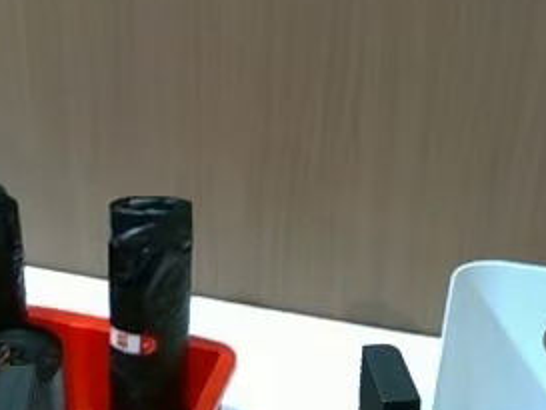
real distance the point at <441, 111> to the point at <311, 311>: 19.6cm
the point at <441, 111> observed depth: 55.2cm
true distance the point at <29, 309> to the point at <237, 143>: 19.8cm
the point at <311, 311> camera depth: 64.6cm
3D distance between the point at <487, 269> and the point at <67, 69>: 34.1cm
